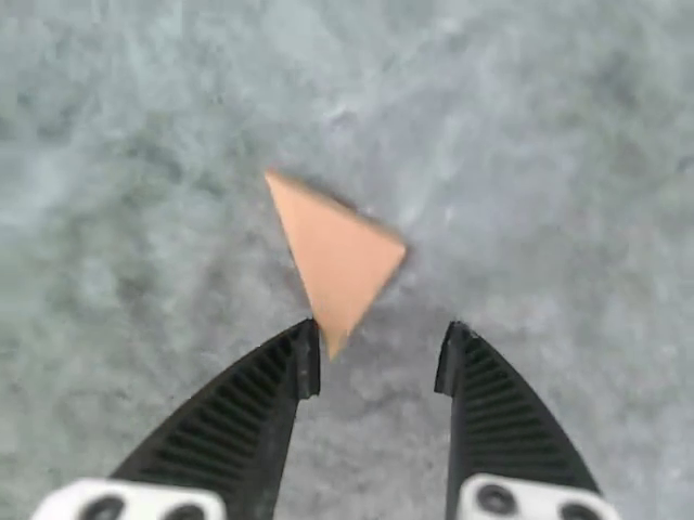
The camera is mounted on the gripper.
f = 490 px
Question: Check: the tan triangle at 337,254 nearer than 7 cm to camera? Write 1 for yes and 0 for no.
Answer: 0

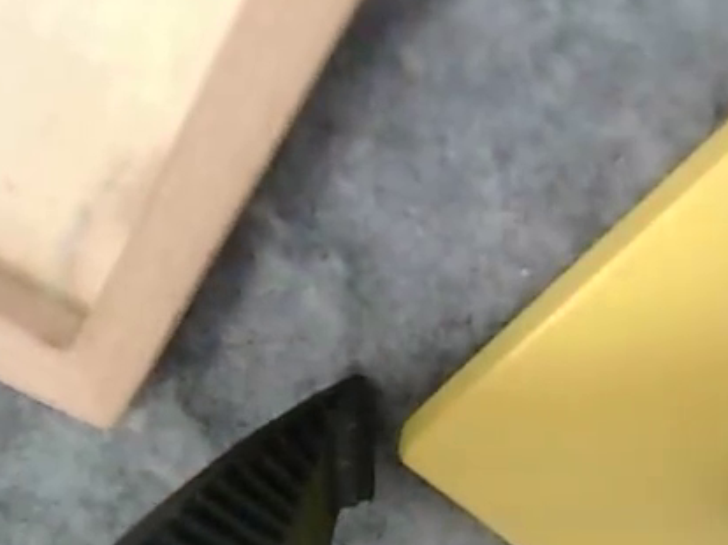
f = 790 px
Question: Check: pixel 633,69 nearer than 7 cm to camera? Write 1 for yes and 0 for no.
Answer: 0

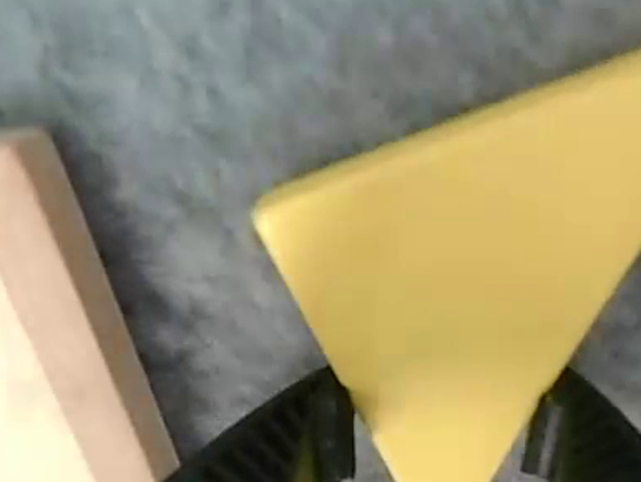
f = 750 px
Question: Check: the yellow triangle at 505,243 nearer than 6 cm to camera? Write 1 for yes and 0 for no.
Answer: 0

